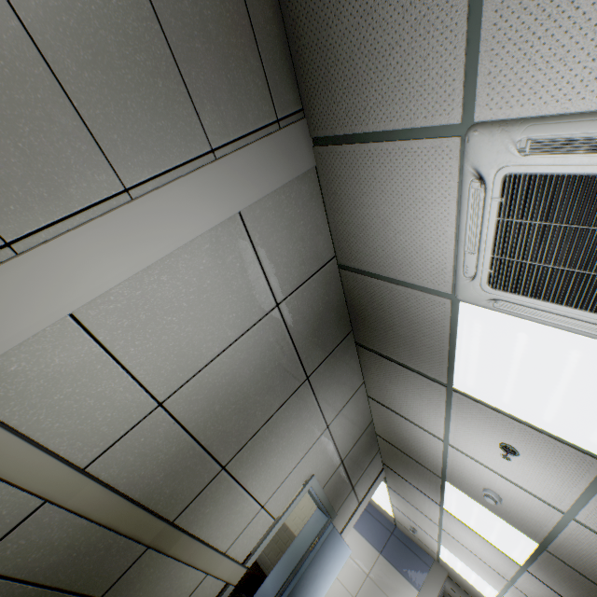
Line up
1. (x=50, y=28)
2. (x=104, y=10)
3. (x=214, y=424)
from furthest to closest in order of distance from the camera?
1. (x=214, y=424)
2. (x=104, y=10)
3. (x=50, y=28)

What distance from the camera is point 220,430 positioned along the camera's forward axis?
221cm

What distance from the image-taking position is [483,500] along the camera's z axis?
10.9ft

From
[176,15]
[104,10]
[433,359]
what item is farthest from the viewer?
[433,359]

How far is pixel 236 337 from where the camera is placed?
2061 mm

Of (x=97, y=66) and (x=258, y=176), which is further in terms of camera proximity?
(x=258, y=176)

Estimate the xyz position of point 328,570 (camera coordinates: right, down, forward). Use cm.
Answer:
(43, 388, 426)

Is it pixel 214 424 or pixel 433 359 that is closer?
pixel 214 424

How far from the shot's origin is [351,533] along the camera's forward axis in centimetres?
729

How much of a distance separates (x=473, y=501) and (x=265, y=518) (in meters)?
2.46

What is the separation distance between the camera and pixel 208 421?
2.11 m

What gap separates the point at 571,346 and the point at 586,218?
775 millimetres

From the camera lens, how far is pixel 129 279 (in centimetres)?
148

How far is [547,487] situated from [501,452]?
374mm

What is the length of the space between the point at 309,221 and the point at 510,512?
3600 millimetres

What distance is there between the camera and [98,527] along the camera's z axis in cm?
175

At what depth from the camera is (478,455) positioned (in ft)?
9.40

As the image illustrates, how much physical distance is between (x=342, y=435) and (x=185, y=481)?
2099 mm

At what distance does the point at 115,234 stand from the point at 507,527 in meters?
4.68

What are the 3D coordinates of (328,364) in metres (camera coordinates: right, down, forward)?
(0.30, 0.66, 2.98)

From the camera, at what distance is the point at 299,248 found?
2.24 metres

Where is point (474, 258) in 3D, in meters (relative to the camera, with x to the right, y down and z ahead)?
(0.96, -0.22, 1.62)

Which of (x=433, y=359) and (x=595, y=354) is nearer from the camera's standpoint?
(x=595, y=354)
